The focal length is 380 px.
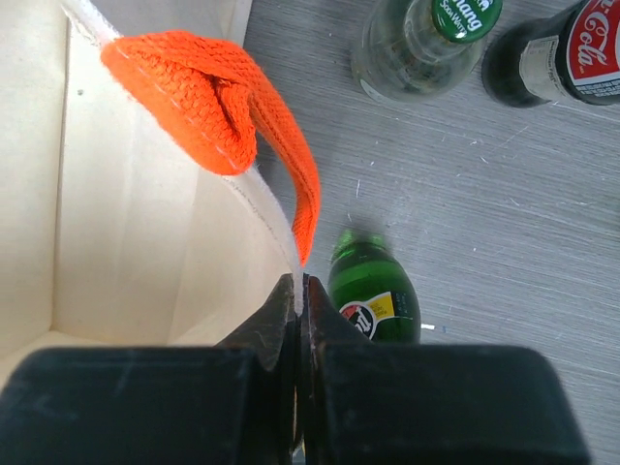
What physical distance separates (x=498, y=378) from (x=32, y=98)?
0.992ft

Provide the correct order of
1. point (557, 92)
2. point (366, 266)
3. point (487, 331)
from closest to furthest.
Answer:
1. point (557, 92)
2. point (366, 266)
3. point (487, 331)

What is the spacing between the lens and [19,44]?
0.221 metres

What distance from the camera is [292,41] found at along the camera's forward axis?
29.9 cm

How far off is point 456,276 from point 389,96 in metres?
0.200

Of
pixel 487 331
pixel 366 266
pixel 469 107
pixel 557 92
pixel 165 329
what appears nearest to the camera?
pixel 557 92

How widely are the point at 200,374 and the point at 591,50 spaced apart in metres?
0.236

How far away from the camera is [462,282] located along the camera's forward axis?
1.171 feet

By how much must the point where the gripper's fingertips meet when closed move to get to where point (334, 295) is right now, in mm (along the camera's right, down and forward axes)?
(25, 26, 135)

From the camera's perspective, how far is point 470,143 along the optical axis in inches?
12.54

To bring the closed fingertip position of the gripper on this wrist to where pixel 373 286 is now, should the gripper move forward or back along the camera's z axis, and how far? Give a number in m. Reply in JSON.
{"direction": "forward", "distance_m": 0.111}

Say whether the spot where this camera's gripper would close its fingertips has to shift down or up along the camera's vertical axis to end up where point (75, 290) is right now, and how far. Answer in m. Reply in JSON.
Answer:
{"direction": "down", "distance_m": 0.029}

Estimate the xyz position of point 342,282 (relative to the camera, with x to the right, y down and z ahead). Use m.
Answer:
(0.028, 0.034, 0.285)

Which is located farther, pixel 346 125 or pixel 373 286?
pixel 346 125

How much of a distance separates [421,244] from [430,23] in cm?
22.4

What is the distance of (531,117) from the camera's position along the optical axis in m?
0.310

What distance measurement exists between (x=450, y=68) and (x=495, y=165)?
170 millimetres

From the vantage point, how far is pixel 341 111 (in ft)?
1.030

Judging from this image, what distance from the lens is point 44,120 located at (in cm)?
25.6

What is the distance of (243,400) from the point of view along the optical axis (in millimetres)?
36

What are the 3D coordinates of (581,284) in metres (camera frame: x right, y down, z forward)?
(0.260, 0.045, 0.353)

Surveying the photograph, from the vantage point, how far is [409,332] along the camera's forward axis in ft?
0.768

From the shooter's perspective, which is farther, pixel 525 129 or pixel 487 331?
pixel 487 331

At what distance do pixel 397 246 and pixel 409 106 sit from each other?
0.122 meters

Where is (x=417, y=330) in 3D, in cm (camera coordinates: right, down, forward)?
(7.2, 6.0, 24.5)

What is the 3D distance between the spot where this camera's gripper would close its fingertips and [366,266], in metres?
0.146

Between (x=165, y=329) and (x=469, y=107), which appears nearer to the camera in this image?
(x=469, y=107)
